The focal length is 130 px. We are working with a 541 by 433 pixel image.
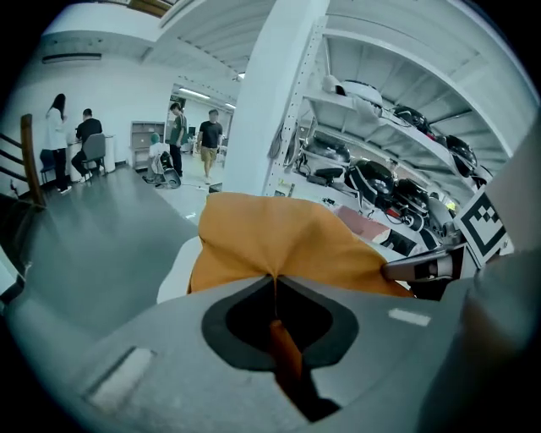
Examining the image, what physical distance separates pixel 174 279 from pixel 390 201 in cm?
102.7

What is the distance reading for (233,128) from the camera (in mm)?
556

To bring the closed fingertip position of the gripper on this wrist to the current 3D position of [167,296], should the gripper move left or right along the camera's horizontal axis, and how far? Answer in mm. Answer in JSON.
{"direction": "left", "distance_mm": 415}

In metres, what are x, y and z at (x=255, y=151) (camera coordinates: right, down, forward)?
(-0.077, -0.297, 0.569)

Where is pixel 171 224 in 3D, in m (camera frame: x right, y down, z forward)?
(-1.001, 0.106, 1.071)

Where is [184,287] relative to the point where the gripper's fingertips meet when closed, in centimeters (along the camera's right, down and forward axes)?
(-34.9, 23.3, 29.0)

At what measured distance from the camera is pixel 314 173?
21.56 inches

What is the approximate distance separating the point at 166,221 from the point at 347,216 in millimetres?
1802

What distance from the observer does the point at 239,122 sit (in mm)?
535

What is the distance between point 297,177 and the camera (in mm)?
596

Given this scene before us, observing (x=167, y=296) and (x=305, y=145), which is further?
(x=305, y=145)

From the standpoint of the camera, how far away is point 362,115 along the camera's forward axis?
36.7 centimetres

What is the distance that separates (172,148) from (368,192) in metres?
3.556

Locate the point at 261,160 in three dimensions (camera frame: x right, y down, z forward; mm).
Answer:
(-50, -261, 589)

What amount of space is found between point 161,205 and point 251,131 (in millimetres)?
1460

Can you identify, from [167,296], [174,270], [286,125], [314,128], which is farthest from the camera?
[314,128]

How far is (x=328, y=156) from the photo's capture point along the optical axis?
0.554 meters

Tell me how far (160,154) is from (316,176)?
2849 mm

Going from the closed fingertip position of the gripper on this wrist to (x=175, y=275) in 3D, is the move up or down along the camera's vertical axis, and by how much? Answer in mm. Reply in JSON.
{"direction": "down", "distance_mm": 201}

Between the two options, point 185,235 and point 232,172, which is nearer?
point 232,172

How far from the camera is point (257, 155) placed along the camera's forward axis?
1.880ft

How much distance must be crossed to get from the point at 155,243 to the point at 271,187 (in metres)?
1.051

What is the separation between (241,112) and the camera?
511 millimetres

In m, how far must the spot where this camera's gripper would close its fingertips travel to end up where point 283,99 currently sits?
0.686

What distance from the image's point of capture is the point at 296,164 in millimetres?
639

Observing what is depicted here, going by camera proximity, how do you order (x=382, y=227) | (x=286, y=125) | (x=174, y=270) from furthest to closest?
(x=382, y=227) > (x=286, y=125) > (x=174, y=270)

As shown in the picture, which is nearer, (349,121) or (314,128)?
(349,121)
